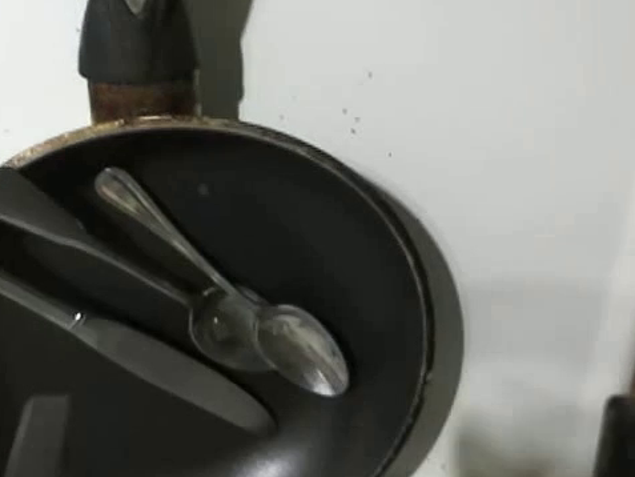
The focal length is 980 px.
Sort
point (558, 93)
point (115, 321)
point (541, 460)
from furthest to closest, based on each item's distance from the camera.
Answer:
point (541, 460) → point (558, 93) → point (115, 321)

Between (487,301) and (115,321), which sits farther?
(487,301)

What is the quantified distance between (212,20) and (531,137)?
13.3cm

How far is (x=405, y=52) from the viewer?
37.6cm

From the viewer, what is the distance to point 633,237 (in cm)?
42.7

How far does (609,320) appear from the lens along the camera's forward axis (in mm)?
442

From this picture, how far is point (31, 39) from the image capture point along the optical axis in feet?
1.124

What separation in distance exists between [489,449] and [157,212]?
0.645 ft

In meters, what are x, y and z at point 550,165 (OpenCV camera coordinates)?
(0.089, -0.028, 0.407)

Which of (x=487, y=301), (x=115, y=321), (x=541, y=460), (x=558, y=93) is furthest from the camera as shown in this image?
(x=541, y=460)

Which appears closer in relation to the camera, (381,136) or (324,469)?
(381,136)

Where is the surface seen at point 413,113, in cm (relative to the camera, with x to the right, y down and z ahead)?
(3.5, -4.7, 38.6)

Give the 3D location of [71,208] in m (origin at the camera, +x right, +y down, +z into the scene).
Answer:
(-0.093, -0.012, 0.360)

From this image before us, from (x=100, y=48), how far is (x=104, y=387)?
0.149 metres

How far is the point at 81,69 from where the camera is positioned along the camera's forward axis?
1.065ft

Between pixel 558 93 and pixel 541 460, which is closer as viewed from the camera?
pixel 558 93

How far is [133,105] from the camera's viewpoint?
12.84 inches

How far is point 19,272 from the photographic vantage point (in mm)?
355

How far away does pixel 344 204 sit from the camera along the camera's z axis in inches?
14.34

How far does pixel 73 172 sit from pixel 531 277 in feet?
0.649

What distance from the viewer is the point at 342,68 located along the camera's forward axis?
0.373 meters
